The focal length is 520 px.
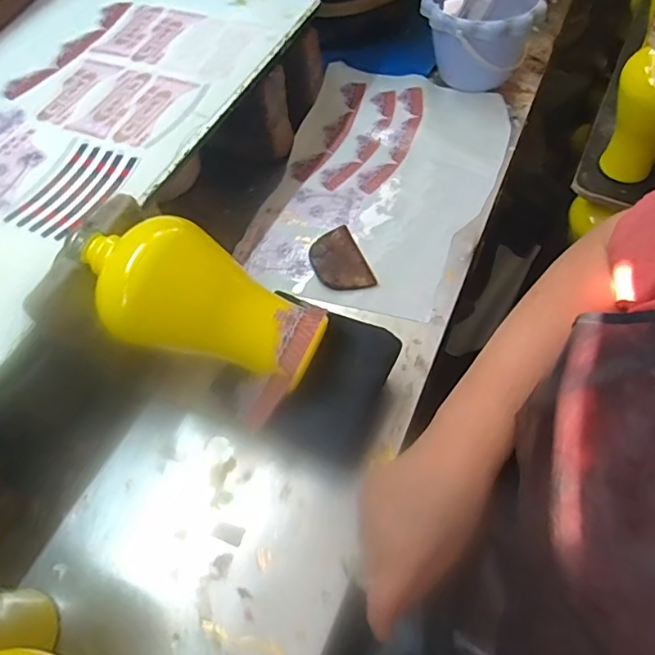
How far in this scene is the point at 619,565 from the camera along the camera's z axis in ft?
0.772

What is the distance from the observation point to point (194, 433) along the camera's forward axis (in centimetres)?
51.4

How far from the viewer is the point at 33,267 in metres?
0.468

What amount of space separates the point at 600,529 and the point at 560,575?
38mm

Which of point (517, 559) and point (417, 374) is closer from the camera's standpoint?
point (517, 559)

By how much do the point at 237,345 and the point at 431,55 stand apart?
60.0cm

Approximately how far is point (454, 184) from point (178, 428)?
0.434 metres

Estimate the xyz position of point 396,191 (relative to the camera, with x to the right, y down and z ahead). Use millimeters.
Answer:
(89, -172, 647)

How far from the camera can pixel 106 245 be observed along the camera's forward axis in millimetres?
433

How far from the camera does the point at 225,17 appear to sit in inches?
26.06

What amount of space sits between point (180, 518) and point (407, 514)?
22.3 centimetres

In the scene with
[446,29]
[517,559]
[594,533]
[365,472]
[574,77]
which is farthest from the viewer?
[574,77]

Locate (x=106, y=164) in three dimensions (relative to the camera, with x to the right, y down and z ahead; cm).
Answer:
(-21.7, -16.3, 53.2)

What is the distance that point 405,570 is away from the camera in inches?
13.96

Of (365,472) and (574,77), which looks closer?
(365,472)

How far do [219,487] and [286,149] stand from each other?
0.434 m

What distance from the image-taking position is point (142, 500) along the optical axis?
1.618ft

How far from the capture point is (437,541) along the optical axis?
351 millimetres

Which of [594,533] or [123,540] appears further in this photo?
[123,540]

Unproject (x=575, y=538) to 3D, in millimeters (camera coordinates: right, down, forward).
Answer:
(126, 107, 260)

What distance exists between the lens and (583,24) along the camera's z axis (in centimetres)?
138.0

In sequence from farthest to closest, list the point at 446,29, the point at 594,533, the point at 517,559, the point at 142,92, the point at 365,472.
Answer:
the point at 446,29 → the point at 142,92 → the point at 365,472 → the point at 517,559 → the point at 594,533

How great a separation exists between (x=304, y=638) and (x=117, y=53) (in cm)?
66.0
